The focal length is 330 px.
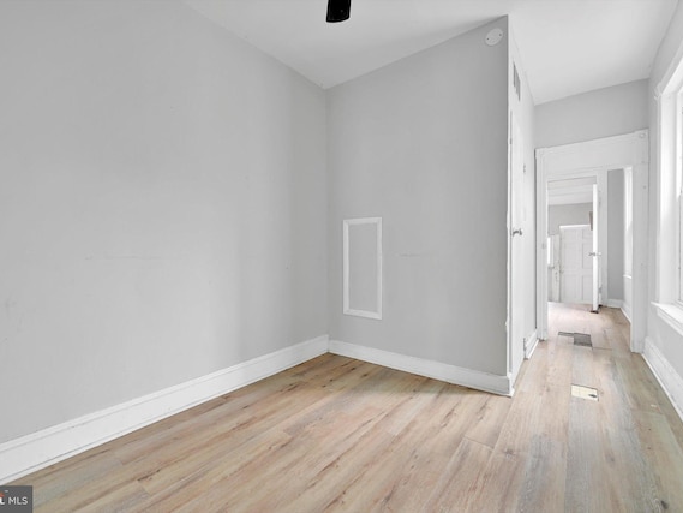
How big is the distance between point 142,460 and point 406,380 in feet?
5.75

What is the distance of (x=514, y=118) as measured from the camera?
2464 millimetres

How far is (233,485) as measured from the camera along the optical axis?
1.42 m

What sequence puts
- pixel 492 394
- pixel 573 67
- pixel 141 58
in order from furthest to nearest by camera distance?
pixel 573 67
pixel 492 394
pixel 141 58

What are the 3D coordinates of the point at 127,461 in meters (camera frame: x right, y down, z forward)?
(-1.03, 0.98, 1.56)

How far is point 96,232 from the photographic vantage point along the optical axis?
1.69 meters

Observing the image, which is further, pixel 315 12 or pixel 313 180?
pixel 313 180

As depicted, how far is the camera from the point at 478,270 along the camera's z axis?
241cm

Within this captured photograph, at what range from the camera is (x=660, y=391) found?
2.35 m

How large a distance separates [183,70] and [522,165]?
2767mm

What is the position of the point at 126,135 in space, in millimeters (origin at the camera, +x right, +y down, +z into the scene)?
(-1197, -674, 1815)

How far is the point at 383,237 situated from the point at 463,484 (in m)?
1.85

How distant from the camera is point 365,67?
113 inches

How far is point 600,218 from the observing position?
5626 mm

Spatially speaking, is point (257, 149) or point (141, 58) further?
point (257, 149)

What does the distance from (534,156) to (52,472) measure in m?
4.59

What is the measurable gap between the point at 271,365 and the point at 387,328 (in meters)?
1.01

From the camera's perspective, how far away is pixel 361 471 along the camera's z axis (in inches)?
59.6

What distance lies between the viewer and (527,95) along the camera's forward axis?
323 centimetres

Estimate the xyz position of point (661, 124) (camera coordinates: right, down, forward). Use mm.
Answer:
(2498, -1031, 2656)

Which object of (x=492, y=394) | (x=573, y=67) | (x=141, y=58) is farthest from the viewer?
(x=573, y=67)

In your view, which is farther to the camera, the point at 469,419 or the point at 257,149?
the point at 257,149

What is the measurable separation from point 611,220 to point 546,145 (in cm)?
321
